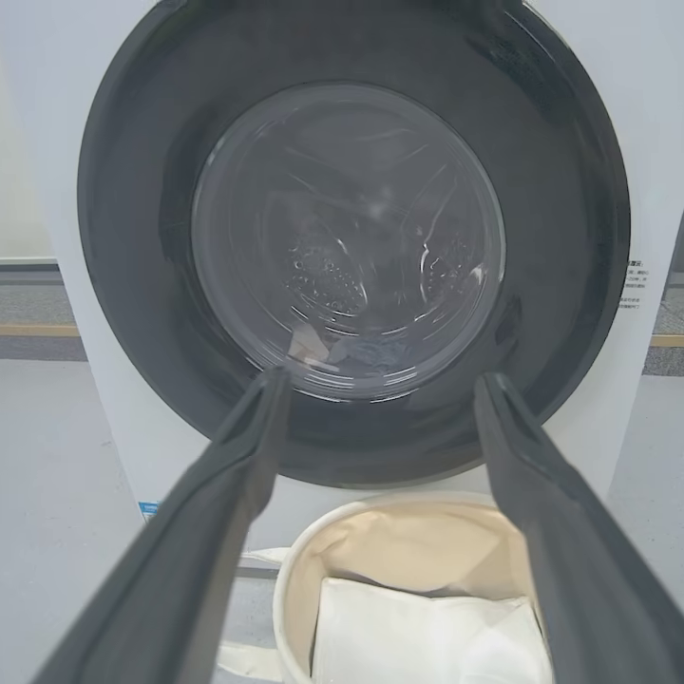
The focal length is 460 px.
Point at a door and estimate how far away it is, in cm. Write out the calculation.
Position in the image: (571, 237)
Endpoints: (84, 244), (628, 244)
Apparent size = 628 − 84 = 544 px
Physical size ≈ 47.9 cm
Depth = focal length × physical size / apparent size = 460 × 47.9 / 544 = 40.5 cm
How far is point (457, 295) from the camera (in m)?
0.466
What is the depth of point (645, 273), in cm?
42.4
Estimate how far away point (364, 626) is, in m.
0.495
